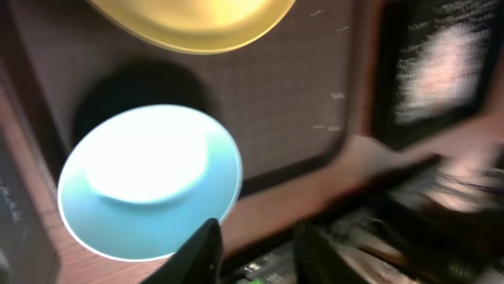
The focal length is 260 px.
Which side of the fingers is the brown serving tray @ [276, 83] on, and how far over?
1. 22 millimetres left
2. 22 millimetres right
2. 22 millimetres right
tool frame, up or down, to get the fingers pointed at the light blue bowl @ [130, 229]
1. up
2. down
2. down
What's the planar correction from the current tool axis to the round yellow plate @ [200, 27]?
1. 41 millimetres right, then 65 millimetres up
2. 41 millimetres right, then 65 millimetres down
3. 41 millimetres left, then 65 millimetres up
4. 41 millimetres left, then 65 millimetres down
3. 41 millimetres left, then 65 millimetres up
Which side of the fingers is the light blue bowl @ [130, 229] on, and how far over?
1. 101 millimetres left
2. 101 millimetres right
1. 101 millimetres left
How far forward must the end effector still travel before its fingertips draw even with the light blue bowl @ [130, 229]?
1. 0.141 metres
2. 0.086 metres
2. 0.086 metres
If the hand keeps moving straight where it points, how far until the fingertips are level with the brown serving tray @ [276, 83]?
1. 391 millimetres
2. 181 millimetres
2. 181 millimetres
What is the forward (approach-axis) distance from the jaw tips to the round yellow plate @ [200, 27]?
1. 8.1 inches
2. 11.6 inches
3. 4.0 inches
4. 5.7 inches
4. 5.7 inches
